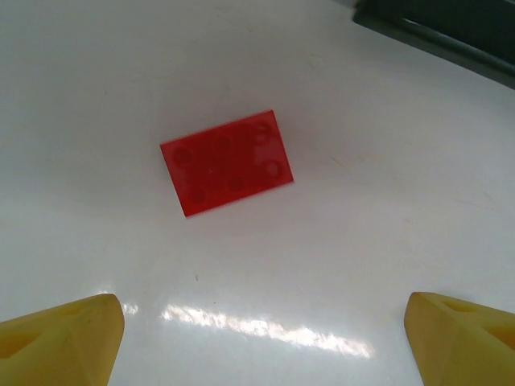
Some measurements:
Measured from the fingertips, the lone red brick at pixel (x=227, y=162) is 2 inches away.
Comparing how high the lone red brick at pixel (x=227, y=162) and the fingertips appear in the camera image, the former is higher.
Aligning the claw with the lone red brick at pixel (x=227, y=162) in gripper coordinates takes 1 inch to the left and 1 inch up.
